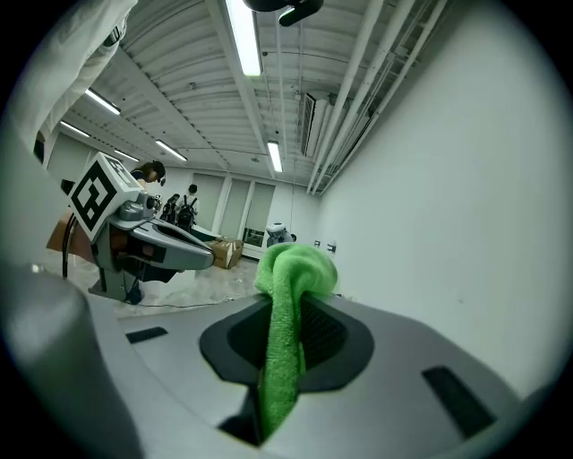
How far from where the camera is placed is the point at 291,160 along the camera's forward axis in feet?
9.837

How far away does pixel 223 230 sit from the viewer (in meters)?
3.808

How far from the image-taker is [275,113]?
5.680 feet

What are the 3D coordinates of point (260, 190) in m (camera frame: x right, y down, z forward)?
(-0.806, -1.054, 3.913)

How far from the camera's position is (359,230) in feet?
4.143

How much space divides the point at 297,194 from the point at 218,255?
266.9 cm

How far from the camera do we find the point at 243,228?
3.820m

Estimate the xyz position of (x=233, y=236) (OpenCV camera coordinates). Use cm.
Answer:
(-160.9, 30.4, 379.9)

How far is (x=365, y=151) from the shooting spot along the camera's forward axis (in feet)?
4.573

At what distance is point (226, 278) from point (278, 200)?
98.93 inches

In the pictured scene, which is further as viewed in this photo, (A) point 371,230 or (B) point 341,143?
(B) point 341,143

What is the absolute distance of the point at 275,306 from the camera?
94 millimetres

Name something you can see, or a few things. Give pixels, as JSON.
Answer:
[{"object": "cloth", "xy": [285, 352]}]

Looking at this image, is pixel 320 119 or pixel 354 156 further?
pixel 354 156

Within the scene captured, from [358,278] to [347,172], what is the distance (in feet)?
5.355

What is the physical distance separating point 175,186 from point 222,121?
10.282 feet

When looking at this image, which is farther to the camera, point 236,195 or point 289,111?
point 236,195

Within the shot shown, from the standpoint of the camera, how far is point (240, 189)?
3.911m
